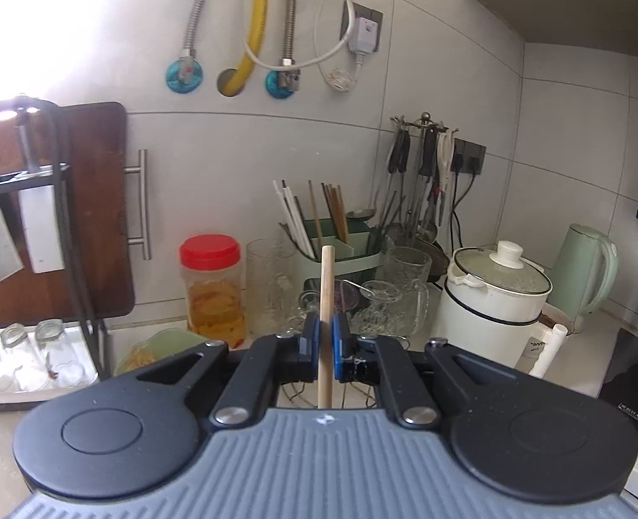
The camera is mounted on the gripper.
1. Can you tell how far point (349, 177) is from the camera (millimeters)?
It's about 617mm away.
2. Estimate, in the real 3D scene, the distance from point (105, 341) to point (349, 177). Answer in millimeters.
approx 548mm
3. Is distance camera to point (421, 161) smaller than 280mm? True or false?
false
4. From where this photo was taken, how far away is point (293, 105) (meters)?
Somewhere near 0.502m.
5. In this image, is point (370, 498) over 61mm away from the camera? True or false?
false
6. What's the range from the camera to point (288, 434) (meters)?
Roughly 0.055m from the viewpoint.
